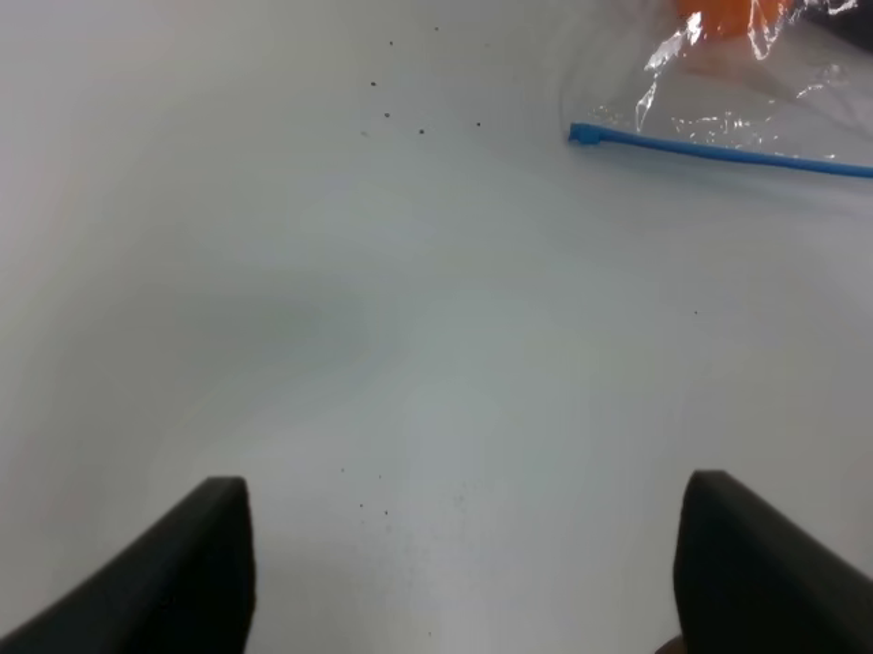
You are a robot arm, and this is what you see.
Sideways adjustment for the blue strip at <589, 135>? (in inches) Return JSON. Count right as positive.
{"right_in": 3.1}
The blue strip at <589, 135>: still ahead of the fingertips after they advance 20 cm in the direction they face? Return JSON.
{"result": true}
